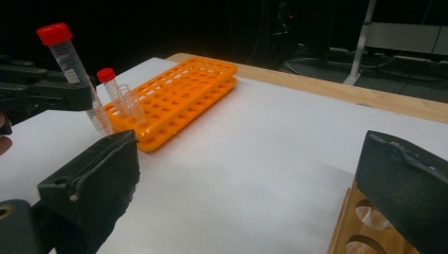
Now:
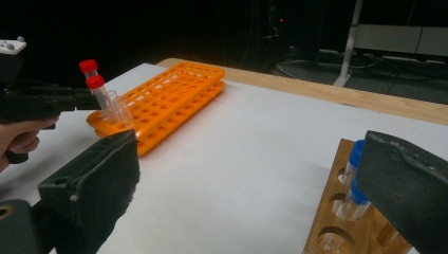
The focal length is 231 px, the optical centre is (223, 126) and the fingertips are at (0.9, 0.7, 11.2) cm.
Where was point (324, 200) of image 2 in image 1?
[350, 206]
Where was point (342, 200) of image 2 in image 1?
[371, 207]
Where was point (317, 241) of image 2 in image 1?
[344, 250]
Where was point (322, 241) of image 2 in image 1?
[349, 250]
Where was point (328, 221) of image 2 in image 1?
[355, 229]
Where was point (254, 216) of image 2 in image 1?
[268, 218]
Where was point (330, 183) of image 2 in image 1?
[355, 188]
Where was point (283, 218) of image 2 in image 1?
[299, 221]
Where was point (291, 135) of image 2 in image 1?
[305, 135]
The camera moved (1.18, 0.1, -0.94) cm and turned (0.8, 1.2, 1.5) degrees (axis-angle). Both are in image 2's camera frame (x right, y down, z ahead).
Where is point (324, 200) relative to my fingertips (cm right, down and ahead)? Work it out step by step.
In image 1: (350, 206)
Lens distortion: small
Corrected for the turn = (350, 206) rotated by (-0.8, -1.2, -1.5) degrees = (346, 205)
Shift in x = 346 − 324 = 22 px
Pixels from centre = 346 − 223 = 123 px
Depth = (focal length × move right − pixels from centre × move ahead) / shift = (231 × 1.18 − 123 × (-0.94)) / 22 = (272.58 − (-115.62)) / 22 = 388.2 / 22 = 17.6 cm
Right of the camera = (x − centre x) × depth / focal length = (324 − 223) × 17.6 / 231 = 7.7 cm
Down from the camera = (y − centre y) × depth / focal length = (200 − 126) × 17.6 / 231 = 5.6 cm
Offset = (right, down, depth) − fingertips = (7.7, 5.6, 17.6) − (0.9, 0.7, 11.2) = (6.8, 4.9, 6.4) cm
Is that point where the fingertips would close? no
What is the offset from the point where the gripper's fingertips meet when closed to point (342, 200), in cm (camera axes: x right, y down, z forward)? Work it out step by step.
In image 1: (371, 207)
Lens distortion: small
Corrected for the turn = (371, 207) rotated by (-0.8, -1.2, -1.5) degrees = (367, 206)
Shift in x = 367 − 342 = 25 px
Pixels from centre = 367 − 223 = 144 px
Depth = (focal length × move right − pixels from centre × move ahead) / shift = (231 × 1.18 − 144 × (-0.94)) / 25 = (272.58 − (-135.36)) / 25 = 407.94 / 25 = 16.3 cm
Right of the camera = (x − centre x) × depth / focal length = (342 − 223) × 16.3 / 231 = 8.4 cm
Down from the camera = (y − centre y) × depth / focal length = (200 − 126) × 16.3 / 231 = 5.2 cm
Offset = (right, down, depth) − fingertips = (8.4, 5.2, 16.3) − (0.9, 0.7, 11.2) = (7.5, 4.5, 5.1) cm
Is that point where the fingertips would close? no
